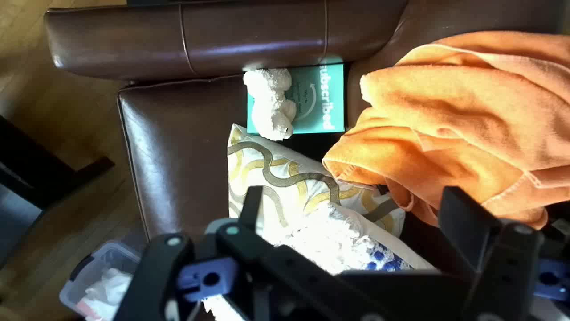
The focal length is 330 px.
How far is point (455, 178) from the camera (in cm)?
56.3
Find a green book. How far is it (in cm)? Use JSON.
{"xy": [315, 92], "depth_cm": 77.3}
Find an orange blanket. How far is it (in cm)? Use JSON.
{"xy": [464, 125], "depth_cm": 49.2}
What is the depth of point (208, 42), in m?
0.617
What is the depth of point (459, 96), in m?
0.513
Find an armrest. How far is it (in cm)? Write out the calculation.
Location: (198, 39)
Endpoints: (50, 47), (393, 31)
Span in the image = sqrt((393 - 50)**2 + (47 - 31)**2) = 343 px
Actual span ~ 64.3 cm
Distance from the camera = focal length * actual span / span in the image = 330 * 64.3 / 343 = 61.9 cm
